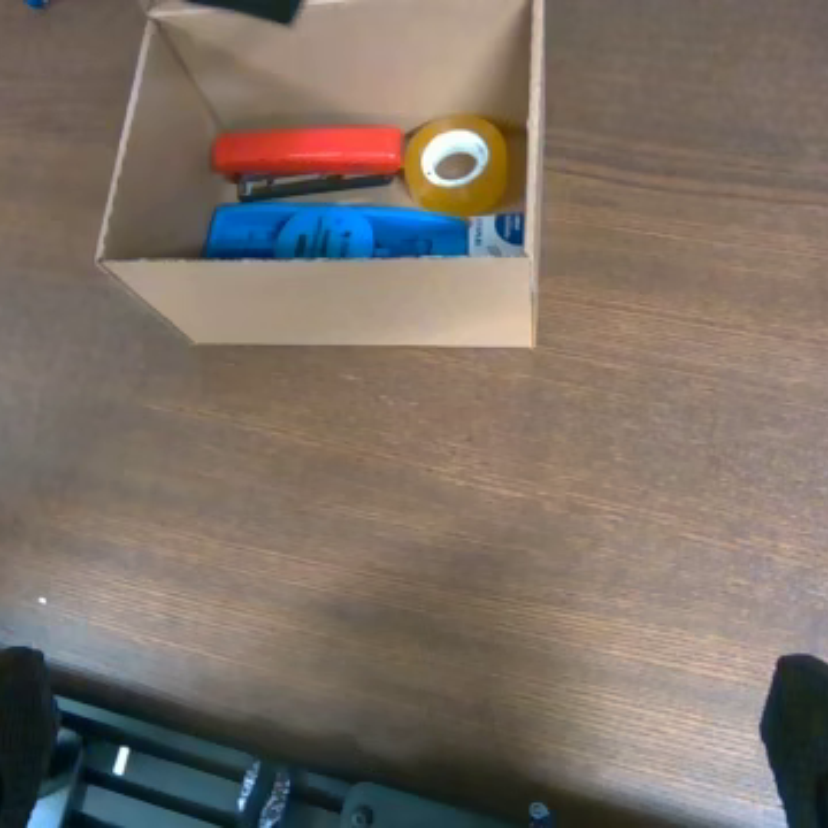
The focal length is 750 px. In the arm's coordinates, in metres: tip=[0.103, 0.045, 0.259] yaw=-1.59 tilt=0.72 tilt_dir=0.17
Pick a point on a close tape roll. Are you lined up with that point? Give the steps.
Close tape roll: at (456, 194)
Where the gripper would land if it went straight down: (505, 640)
Offset right in the picture ~ -0.019 m
Offset up in the picture ~ 0.231 m
Picture right, in the arm's axes = (cos(yaw), sin(yaw)) = (cos(-1.59), sin(-1.59)) = (-0.019, -1.000)
Picture up, in the arm's axes = (-sin(yaw), cos(yaw)) = (1.000, -0.019)
Move = offset right * picture right + offset up * picture up = -0.019 * (-0.019, -1.000) + 0.231 * (1.000, -0.019) = (0.231, 0.015) m
Goal = tip + move = (0.103, 0.045) + (0.231, 0.015) = (0.334, 0.060) m
Length of the move = sqrt(0.231**2 + 0.015**2) = 0.231 m
Lined up (within 0.02 m)? 0.231 >= 0.02, so no
